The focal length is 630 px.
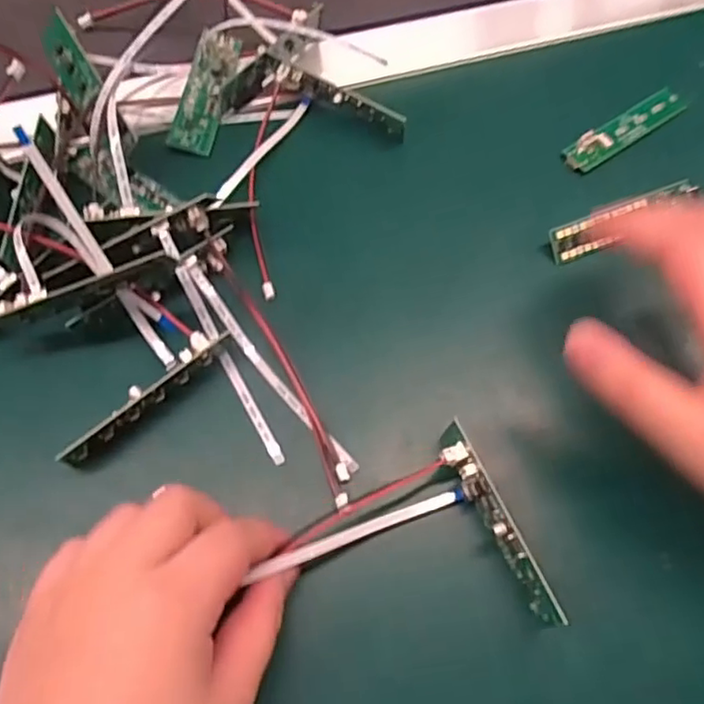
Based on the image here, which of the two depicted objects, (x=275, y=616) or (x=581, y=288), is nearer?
(x=275, y=616)

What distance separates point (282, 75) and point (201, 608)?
0.26 metres

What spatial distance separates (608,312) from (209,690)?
242 millimetres

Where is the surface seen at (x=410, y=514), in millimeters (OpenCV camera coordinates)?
(24, 67, 259)

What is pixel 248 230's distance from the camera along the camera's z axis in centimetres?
30.7

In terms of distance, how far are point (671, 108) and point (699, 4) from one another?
0.07m

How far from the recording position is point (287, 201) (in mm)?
324

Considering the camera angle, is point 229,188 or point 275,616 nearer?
point 275,616

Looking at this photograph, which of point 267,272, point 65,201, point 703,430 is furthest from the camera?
point 267,272

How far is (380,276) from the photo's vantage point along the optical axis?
320 millimetres

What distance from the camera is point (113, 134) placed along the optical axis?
0.27 m

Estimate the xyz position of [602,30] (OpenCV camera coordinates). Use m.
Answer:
(0.146, -0.187, 0.368)

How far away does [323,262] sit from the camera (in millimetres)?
318

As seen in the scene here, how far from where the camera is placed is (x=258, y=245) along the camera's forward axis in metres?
0.31

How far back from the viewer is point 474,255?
0.33 m

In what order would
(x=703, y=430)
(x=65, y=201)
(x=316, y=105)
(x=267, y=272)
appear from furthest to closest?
(x=316, y=105) → (x=267, y=272) → (x=65, y=201) → (x=703, y=430)

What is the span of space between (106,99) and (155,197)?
4.9 centimetres

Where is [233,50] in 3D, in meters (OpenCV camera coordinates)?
(-0.066, -0.167, 0.350)

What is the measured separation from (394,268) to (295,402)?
0.09 metres

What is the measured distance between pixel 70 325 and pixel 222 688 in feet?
0.51

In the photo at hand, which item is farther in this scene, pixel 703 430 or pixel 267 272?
pixel 267 272

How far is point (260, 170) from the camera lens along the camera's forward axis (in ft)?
1.06

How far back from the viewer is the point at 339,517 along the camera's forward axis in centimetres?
25.0
